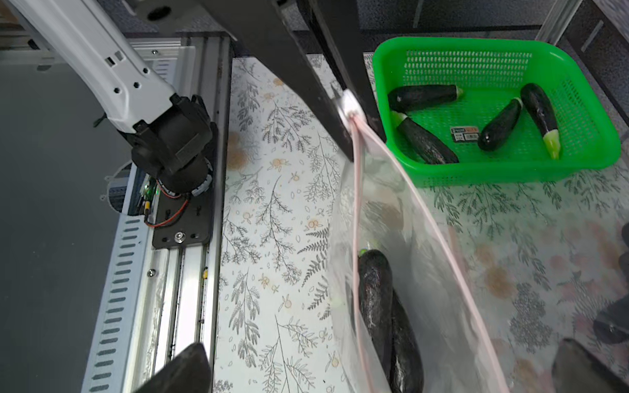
depth from camera for point x=518, y=366
[meters] Return JSON.
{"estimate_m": 0.418}
depth from camera for point x=577, y=138
[meters] Return JSON.
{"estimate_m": 0.520}
depth from camera for point x=139, y=278
[meters] Return JSON.
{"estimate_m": 0.496}
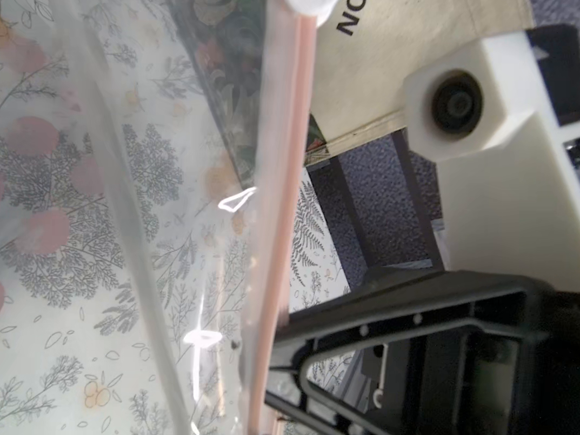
depth from camera for point x=47, y=18
[meters] Return JSON.
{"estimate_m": 0.217}
depth from camera for point x=563, y=143
[meters] Return JSON.
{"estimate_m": 0.129}
depth from camera for point x=494, y=199
[meters] Return JSON.
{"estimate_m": 0.139}
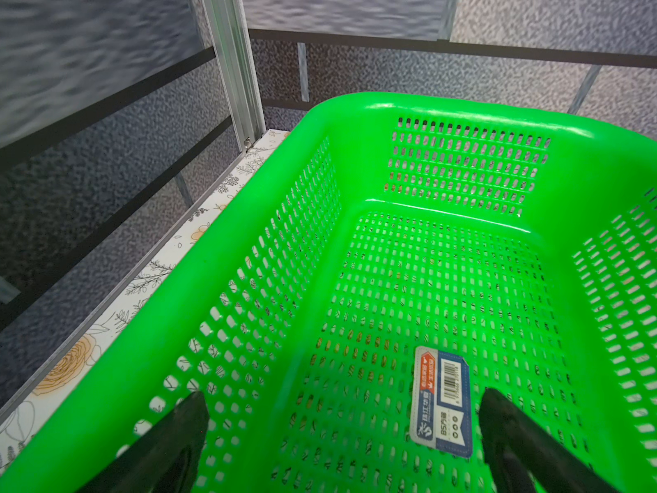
depth from camera for point x=376, y=407
[meters] Return JSON.
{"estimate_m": 0.170}
depth from camera for point x=540, y=350
[meters] Return JSON.
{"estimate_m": 0.186}
depth from camera for point x=655, y=319
[meters] Return JSON.
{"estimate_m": 0.149}
